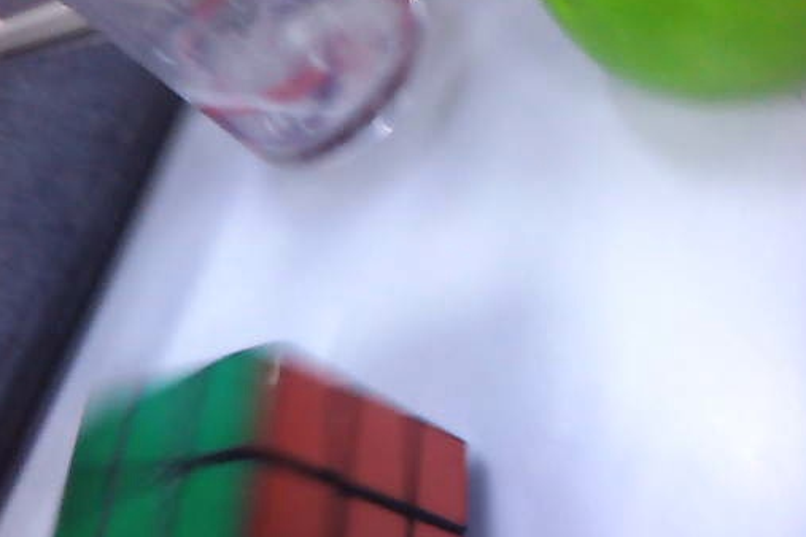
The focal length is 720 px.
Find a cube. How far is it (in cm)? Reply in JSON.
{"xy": [232, 464], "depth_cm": 11.0}
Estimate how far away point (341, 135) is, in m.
0.222
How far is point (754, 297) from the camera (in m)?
0.143
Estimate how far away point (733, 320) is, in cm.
14.3
